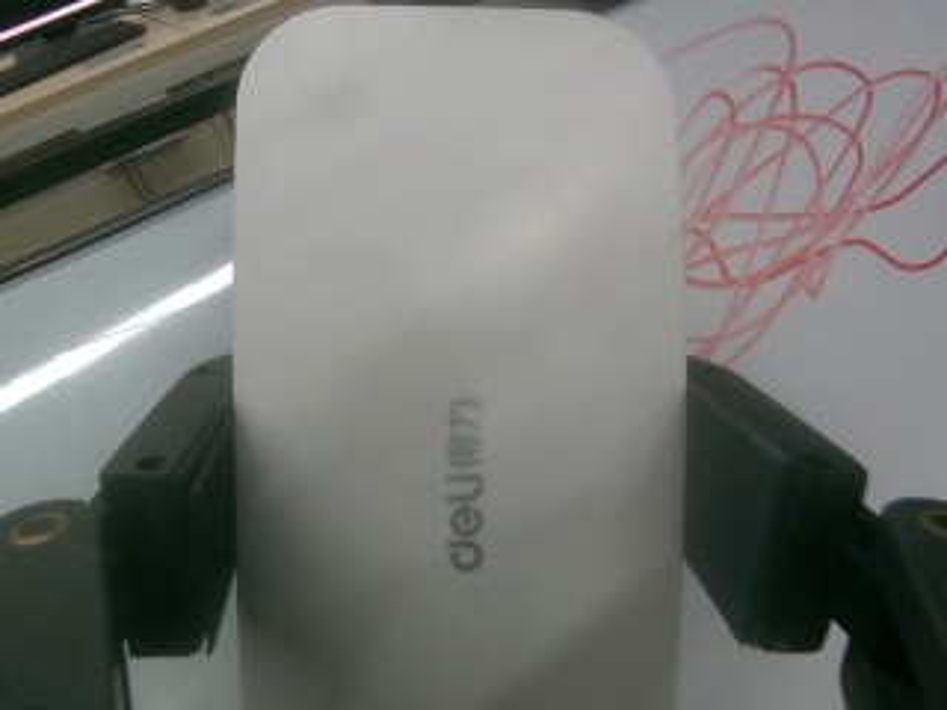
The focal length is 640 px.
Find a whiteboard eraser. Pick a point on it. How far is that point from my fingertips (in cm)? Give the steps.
Where the fingertips would meet: pixel (445, 398), depth ≈ 11.4 cm
Whiteboard eraser: pixel (451, 368), depth ≈ 8.6 cm
Ahead = object depth − fingertip depth = 8.6 − 11.4 = -2.8 cm
Right of the fingertips ≈ -0.2 cm
Down from the fingertips ≈ -0.6 cm
Total distance = √(ahead² + right² + down²) = √((-2.8)² + (-0.2)² + (-0.6)²) = 2.9 cm
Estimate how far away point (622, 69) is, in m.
0.090
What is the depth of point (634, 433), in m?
0.088
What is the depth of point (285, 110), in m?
0.088
